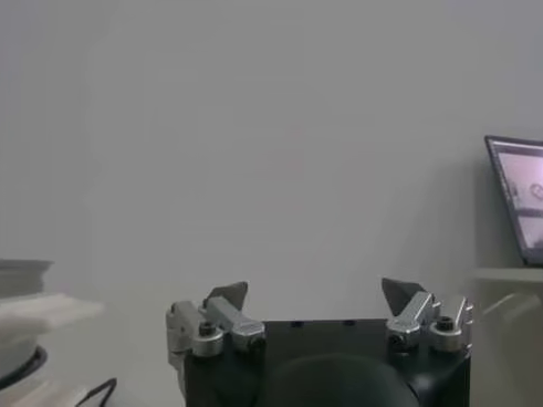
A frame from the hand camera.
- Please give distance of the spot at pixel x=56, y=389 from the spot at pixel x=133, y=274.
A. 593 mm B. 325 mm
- B
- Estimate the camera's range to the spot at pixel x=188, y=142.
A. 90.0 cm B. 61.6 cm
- B
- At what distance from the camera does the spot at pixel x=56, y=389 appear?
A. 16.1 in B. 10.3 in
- B
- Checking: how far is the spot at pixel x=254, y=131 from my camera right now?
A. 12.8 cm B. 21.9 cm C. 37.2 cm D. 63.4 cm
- D
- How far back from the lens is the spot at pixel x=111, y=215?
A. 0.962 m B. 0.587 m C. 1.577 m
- B
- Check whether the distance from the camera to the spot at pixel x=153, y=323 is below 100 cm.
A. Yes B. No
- A
